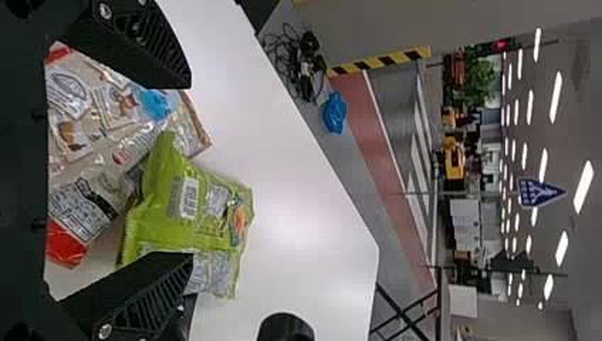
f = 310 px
Where along the depth axis is pixel [562, 324], counting from the camera? I need it in metres. Reply in plain English.

5.05 m, roughly.

Can you estimate how far pixel [212, 157] is from pixel [435, 26]? I need it in metres. Reply in plain English.

I get 1.97 m.

Find the depth of pixel [419, 41]. I need it in metres. Reply in plain English.

2.05 m, roughly.

What's the difference between how far pixel [467, 131] is and how far pixel [371, 166] is from the camera? I need it in metres. Reply in plain English.

Roughly 4.79 m.

What's the spatial distance between pixel [467, 131] and pixel [483, 78]? I need it in metres. Reply in plain English.

Close to 1.51 m.

How far away does pixel [212, 157] sit from the point where this was shot? I need it in metres. Reply in plain English.

Maybe 0.48 m.

Which is the far one, pixel [483, 78] or pixel [435, 26]? Reply in plain English.

It would be pixel [483, 78].

